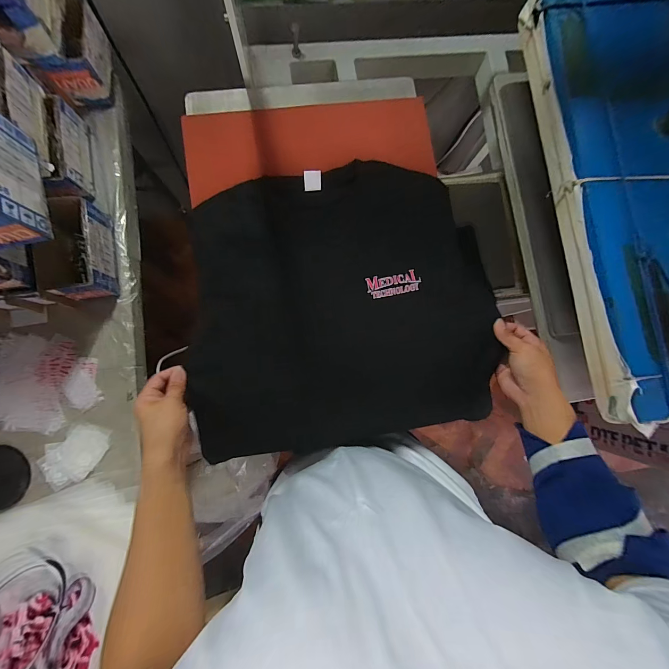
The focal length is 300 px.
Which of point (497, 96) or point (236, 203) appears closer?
point (236, 203)

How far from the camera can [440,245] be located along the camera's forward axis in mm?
495

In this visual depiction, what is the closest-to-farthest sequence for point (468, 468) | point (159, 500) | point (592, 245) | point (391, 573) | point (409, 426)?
point (391, 573) < point (159, 500) < point (592, 245) < point (409, 426) < point (468, 468)

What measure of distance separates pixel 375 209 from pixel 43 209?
0.47 m

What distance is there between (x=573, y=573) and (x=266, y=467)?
0.78 meters

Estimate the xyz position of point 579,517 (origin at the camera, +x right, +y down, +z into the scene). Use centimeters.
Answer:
(26.4, 19.7, 32.3)

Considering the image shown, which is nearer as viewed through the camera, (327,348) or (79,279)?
(327,348)

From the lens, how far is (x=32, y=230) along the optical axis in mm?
384

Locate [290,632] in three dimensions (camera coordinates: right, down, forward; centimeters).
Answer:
(-2.7, 18.4, 18.5)

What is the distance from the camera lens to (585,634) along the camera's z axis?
6.14 inches

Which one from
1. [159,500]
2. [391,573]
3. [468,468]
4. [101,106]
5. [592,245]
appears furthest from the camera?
[468,468]

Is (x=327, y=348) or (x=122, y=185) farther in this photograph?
(x=122, y=185)

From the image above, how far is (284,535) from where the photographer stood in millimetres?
285

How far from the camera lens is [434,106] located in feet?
3.31

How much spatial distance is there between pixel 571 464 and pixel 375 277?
343mm

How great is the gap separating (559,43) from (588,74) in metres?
0.06

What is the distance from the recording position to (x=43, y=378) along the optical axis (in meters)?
0.55

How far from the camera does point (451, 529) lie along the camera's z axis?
0.784 feet

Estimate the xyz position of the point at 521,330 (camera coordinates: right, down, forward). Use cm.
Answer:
(28.6, -0.6, 45.9)

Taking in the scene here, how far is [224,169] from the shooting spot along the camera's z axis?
48.1cm

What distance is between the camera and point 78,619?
0.51 meters

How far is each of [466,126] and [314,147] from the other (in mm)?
803

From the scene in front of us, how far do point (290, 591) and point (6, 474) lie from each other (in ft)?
2.08
